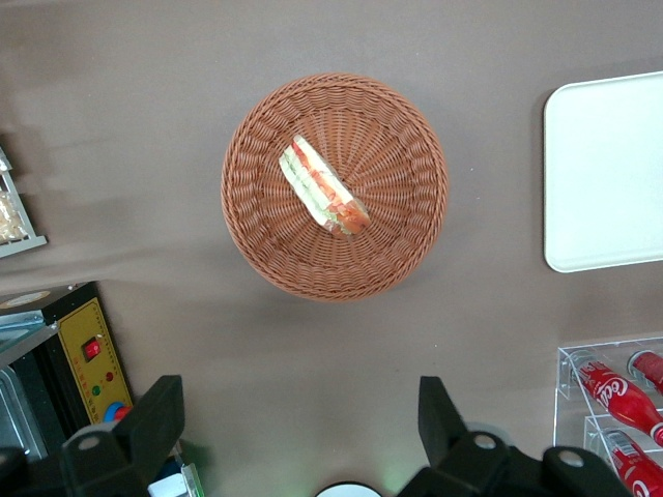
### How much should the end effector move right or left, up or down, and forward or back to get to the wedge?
2 millimeters to the right, 78 millimeters up and 315 millimeters forward

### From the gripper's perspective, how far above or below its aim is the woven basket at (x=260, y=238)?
7 millimeters up

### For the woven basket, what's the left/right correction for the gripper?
88 millimeters to the left

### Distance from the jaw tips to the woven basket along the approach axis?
401 millimeters

